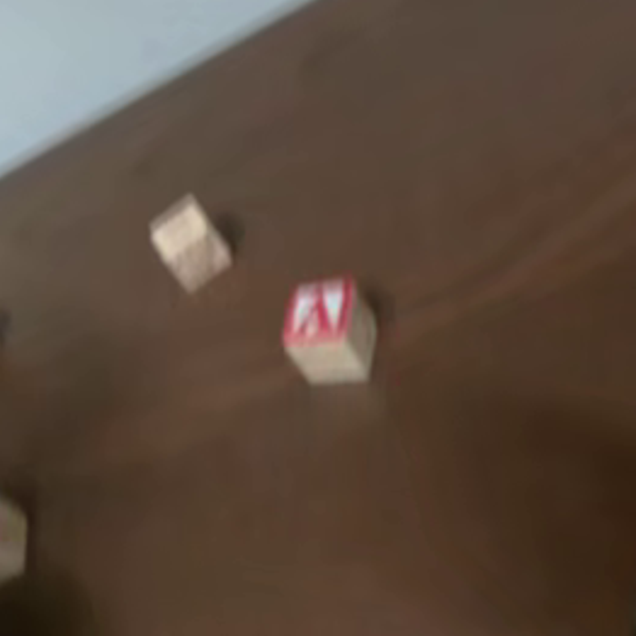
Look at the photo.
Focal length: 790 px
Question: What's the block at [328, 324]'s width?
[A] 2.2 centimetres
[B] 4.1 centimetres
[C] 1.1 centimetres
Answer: B

